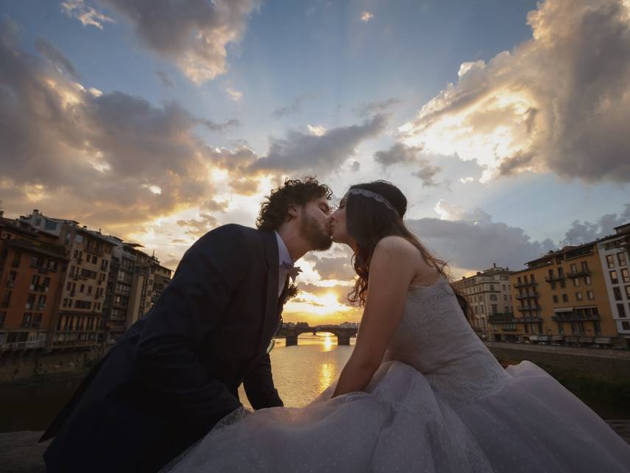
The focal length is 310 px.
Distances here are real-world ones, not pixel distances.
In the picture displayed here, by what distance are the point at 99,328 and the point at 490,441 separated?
177 ft

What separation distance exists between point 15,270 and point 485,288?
3205 inches

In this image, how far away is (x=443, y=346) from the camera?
206 cm

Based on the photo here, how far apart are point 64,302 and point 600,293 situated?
237ft

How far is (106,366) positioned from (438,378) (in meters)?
1.94

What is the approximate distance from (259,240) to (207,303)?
57cm

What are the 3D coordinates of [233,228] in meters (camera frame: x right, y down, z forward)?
(-0.53, -0.05, 2.05)

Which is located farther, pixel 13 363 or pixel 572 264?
pixel 572 264

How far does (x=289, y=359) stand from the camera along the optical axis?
62112 millimetres

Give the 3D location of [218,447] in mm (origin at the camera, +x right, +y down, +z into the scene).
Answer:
(-431, 950, 1410)

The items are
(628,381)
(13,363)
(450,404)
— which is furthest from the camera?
(13,363)

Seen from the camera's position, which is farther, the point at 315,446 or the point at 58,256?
the point at 58,256

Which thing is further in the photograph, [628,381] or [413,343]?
[628,381]

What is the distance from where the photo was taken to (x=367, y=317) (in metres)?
1.93

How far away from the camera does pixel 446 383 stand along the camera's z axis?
74.9 inches

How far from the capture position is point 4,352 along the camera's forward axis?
2890cm

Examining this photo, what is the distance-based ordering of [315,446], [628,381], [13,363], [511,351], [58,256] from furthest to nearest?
1. [511,351]
2. [58,256]
3. [13,363]
4. [628,381]
5. [315,446]

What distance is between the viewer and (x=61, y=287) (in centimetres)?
3696

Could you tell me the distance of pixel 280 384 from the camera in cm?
3441

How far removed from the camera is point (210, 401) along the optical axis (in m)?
1.60

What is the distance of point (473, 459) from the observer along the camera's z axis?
145 centimetres

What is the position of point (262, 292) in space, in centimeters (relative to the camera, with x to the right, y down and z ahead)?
(-34, 37, 205)

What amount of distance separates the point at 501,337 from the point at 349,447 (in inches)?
3026
